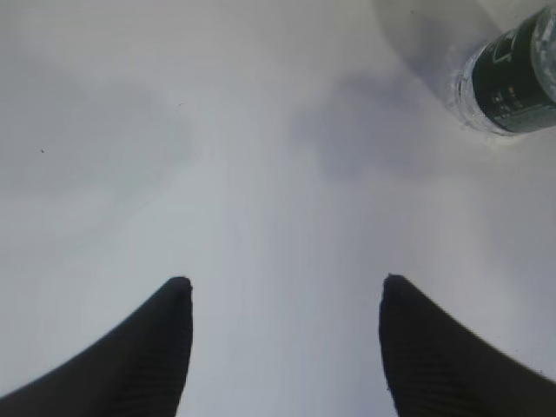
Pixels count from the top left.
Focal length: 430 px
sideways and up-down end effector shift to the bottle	right by 11 cm, then up by 4 cm
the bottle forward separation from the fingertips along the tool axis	13 cm
